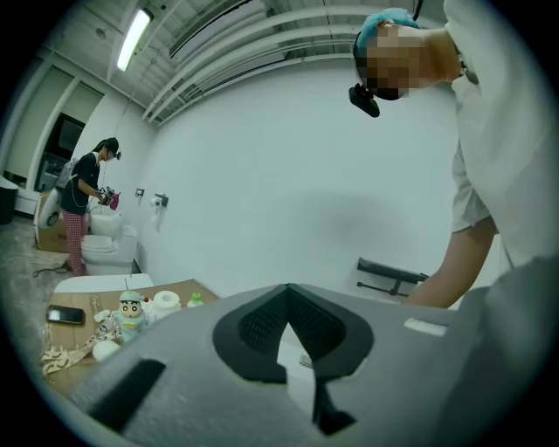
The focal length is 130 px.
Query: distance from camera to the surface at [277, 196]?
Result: About 63.4 centimetres.
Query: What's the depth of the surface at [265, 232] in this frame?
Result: About 62.3 centimetres.
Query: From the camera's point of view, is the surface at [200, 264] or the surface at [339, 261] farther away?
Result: The surface at [200, 264].
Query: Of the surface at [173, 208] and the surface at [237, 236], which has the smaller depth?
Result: The surface at [237, 236].
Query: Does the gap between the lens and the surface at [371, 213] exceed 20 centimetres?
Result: Yep.
